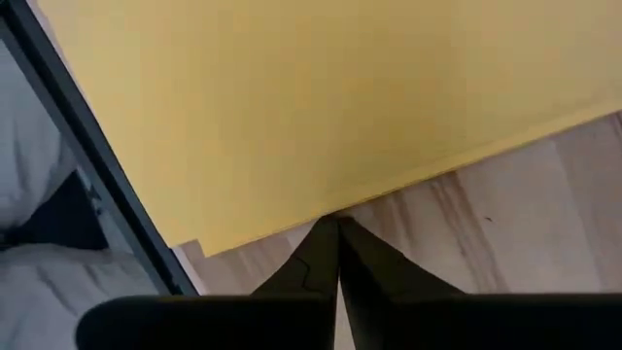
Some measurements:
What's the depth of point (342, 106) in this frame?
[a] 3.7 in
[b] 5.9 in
a
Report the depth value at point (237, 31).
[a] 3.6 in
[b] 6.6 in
a
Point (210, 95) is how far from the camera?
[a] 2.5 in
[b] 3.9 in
b
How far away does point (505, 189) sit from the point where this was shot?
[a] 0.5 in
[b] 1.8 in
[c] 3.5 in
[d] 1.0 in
c
